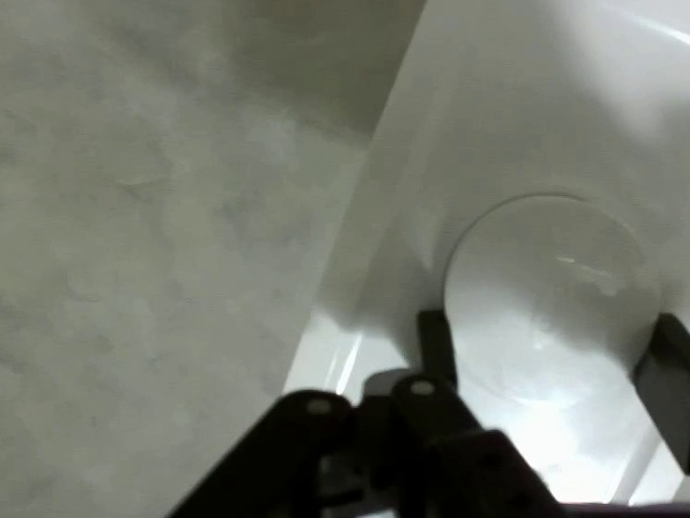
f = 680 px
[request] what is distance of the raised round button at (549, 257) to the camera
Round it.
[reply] 6 inches
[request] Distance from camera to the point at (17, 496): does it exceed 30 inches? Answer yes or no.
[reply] no
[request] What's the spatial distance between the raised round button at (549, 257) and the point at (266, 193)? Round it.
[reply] 12 inches
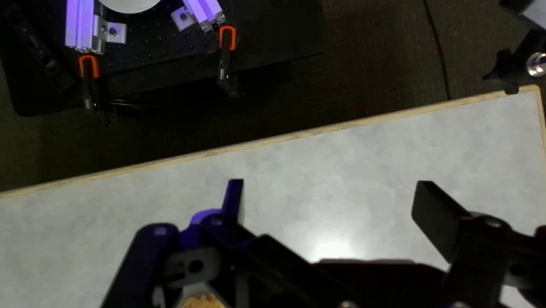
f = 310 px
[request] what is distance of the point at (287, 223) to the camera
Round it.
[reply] 22 inches
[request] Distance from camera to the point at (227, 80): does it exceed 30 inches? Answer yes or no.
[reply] no
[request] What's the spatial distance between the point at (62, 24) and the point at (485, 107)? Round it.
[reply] 30 inches
